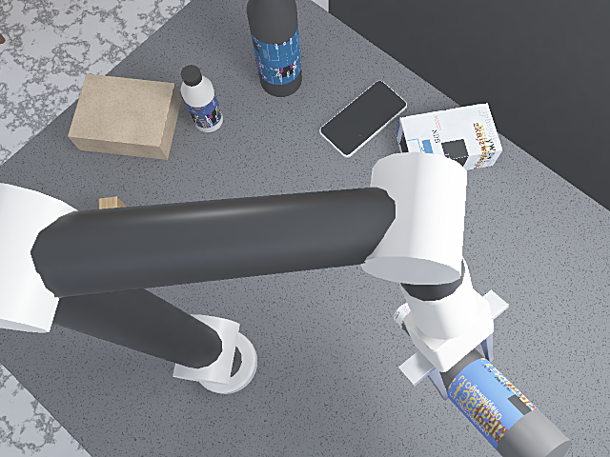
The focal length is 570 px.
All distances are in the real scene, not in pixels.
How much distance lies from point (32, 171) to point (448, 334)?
0.800 m

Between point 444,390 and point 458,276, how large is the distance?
0.252 meters

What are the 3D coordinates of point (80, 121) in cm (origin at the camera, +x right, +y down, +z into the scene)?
(-37.1, -17.8, 96.9)

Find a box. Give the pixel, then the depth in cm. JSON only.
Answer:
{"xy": [453, 135], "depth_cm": 92.6}

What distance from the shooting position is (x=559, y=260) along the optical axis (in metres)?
0.912

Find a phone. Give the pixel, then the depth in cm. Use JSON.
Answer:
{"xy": [362, 118], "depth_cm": 100.0}

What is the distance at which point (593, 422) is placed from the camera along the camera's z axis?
83.0 centimetres

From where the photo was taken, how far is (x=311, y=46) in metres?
1.063

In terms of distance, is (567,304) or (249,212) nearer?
(249,212)

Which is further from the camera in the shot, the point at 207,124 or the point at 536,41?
the point at 536,41

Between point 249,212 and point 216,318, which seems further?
point 216,318

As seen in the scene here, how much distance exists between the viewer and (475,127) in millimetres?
929

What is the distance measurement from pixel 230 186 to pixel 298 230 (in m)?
0.625

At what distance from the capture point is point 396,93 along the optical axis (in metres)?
1.014

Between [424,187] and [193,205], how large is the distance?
152mm

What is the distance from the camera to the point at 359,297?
906mm

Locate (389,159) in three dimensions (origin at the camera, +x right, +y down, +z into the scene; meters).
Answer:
(0.059, -0.049, 0.400)

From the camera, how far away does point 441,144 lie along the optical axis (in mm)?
921

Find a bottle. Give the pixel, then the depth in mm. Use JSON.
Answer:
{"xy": [498, 407], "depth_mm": 568}

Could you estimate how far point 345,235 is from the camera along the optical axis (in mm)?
374
